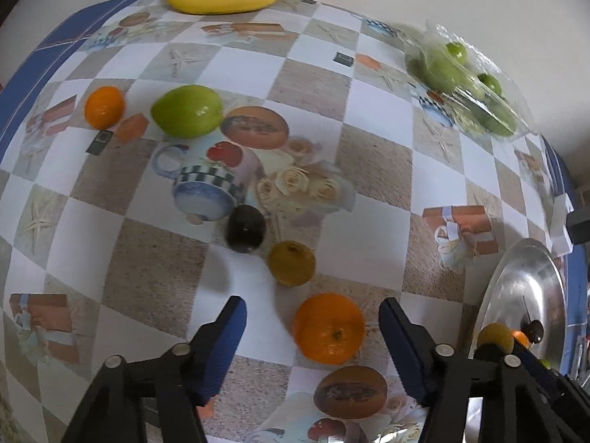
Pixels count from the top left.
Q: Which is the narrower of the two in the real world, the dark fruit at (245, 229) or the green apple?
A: the dark fruit
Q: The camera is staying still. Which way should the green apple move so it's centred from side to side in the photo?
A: right
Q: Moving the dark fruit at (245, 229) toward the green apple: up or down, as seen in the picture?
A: up
